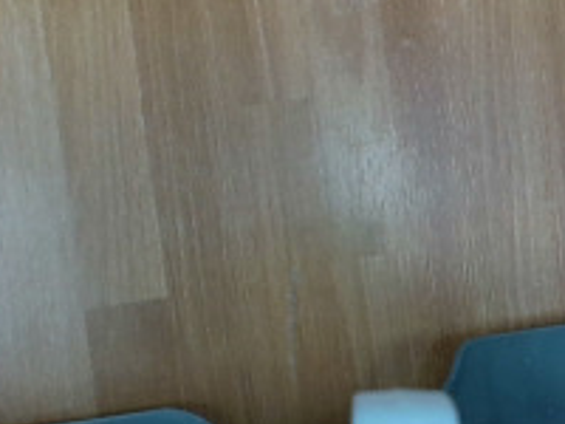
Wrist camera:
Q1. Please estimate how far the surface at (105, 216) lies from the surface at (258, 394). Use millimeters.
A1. 77

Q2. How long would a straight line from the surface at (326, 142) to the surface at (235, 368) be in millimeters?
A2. 80

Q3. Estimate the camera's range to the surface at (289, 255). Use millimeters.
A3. 285

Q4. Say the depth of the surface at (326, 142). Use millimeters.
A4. 286

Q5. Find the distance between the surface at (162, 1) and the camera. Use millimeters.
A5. 288

